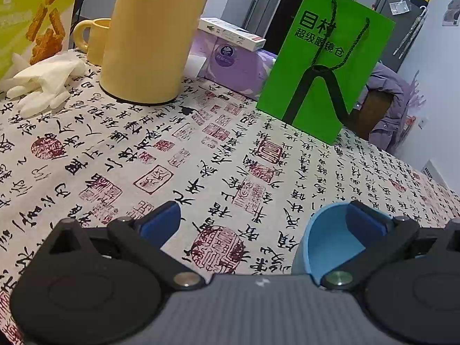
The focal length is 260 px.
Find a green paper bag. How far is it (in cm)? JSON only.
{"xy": [335, 41], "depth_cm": 44.8}
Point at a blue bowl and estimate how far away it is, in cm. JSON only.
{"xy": [339, 232], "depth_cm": 23.0}
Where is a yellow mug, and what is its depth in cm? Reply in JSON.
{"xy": [97, 27], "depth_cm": 38.3}
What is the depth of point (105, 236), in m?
0.081
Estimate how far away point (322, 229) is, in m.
0.213
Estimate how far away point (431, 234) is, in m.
0.080
